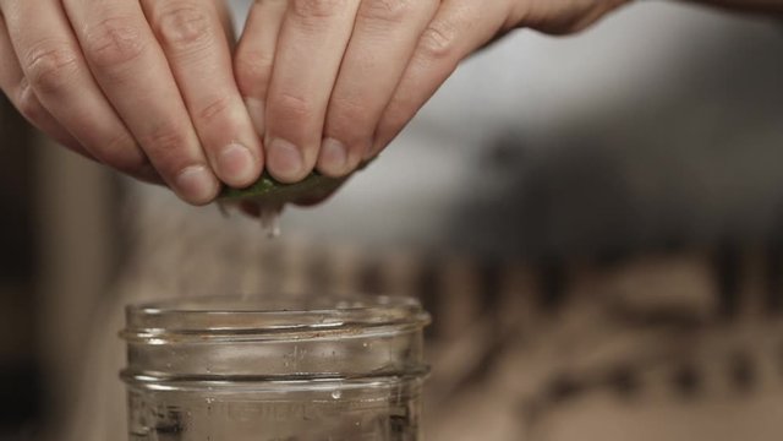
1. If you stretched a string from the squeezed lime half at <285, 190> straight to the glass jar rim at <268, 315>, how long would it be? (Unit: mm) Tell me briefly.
Roughly 50 millimetres in a straight line.
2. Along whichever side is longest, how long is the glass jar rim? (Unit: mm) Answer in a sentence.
I'd put the glass jar rim at 84 millimetres.
